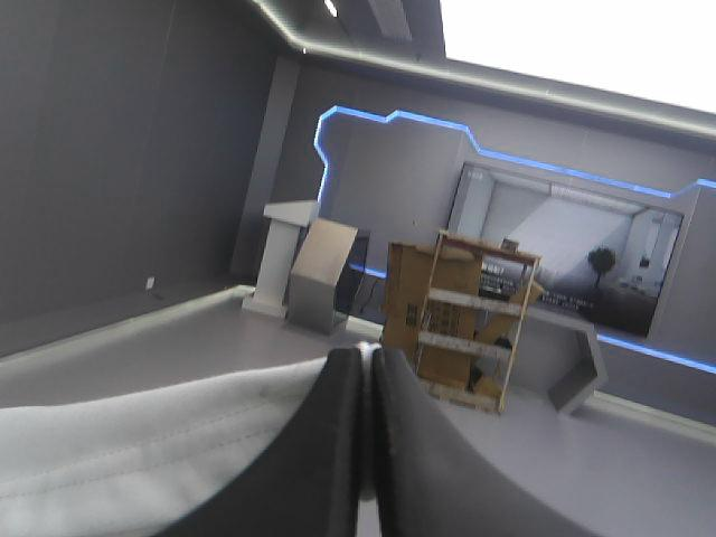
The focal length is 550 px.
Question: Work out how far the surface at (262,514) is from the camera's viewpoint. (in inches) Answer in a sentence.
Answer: From the lens, the surface at (262,514) is about 2.5 in away.

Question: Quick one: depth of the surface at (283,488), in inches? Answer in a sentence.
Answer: Seen from the camera, the surface at (283,488) lies at a depth of 2.7 in.

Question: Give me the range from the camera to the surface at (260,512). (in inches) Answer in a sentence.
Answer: The surface at (260,512) appears at a camera distance of 2.5 in.

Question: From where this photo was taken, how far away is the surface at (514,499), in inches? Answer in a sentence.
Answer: From the lens, the surface at (514,499) is about 2.6 in away.

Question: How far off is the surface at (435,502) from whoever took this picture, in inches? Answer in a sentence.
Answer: From the viewpoint of this photo, the surface at (435,502) is 2.6 in away.

